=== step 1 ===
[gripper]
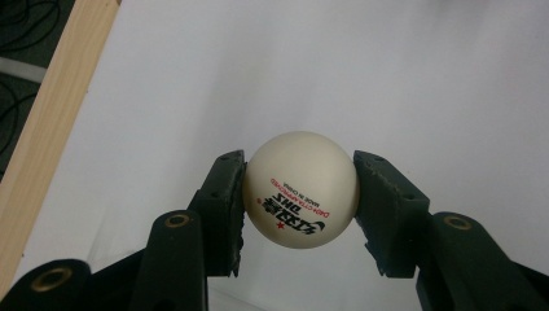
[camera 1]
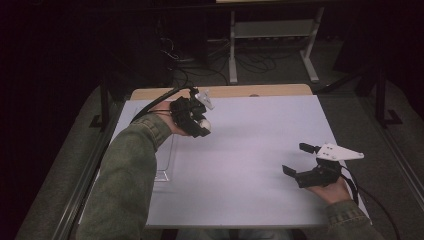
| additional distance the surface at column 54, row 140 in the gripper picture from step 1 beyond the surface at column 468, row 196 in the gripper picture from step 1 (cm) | 10.1 |
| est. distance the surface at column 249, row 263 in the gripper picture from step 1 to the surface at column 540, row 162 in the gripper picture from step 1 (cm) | 27.9 |
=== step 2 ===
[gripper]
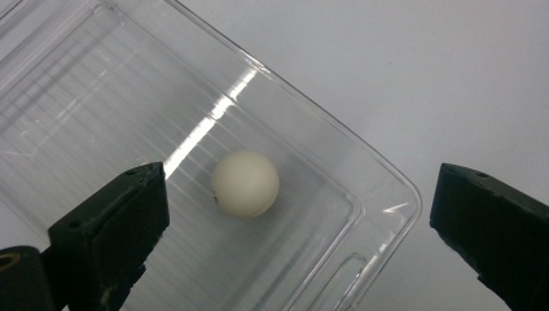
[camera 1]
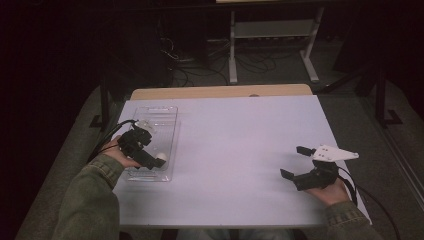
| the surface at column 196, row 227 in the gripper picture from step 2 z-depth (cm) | 19.1 |
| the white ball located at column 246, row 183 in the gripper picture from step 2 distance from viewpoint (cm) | 16.7 |
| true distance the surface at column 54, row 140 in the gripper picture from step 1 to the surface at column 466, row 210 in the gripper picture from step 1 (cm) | 46.6 |
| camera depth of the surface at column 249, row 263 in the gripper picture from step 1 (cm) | 27.6 |
